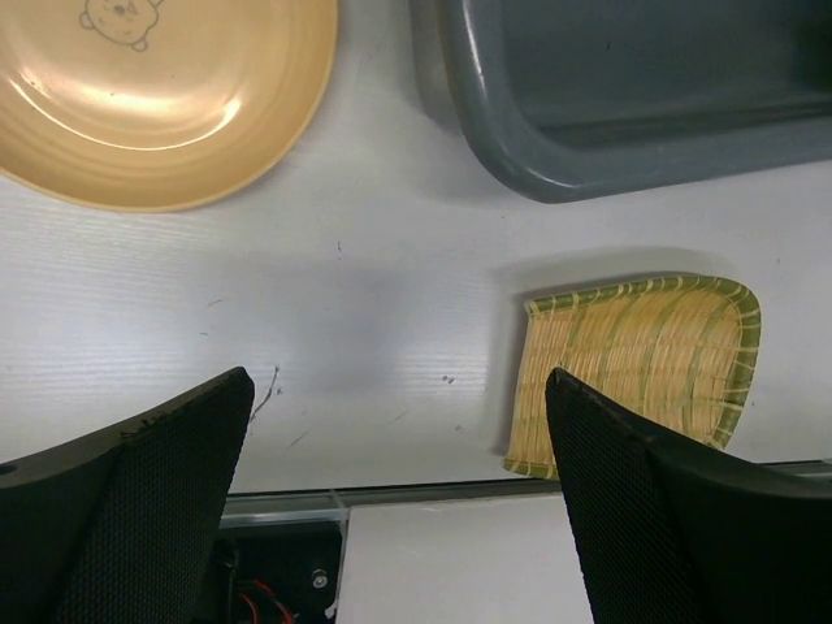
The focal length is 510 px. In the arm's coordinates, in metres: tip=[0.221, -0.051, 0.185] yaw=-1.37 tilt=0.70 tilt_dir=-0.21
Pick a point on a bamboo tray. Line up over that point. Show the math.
Bamboo tray: at (637, 371)
Going straight down, the gripper lands at: (316, 275)
Offset right in the picture ≈ 0.246 m
Offset up in the picture ≈ -0.086 m
Picture right, in the arm's axes = (cos(yaw), sin(yaw)) = (cos(-1.37), sin(-1.37)) = (0.199, -0.980)
Picture up, in the arm's axes = (-sin(yaw), cos(yaw)) = (0.980, 0.199)
Move = offset right × picture right + offset up × picture up = 0.246 × (0.199, -0.980) + (-0.086) × (0.980, 0.199) = (-0.035, -0.258) m
Target = tip + move = (0.221, -0.051) + (-0.035, -0.258) = (0.186, -0.309) m
Length of the move = √((-0.035)² + (-0.258)²) = 0.260 m
Lined up already (within 0.02 m)? 0.260 ≥ 0.02, so no
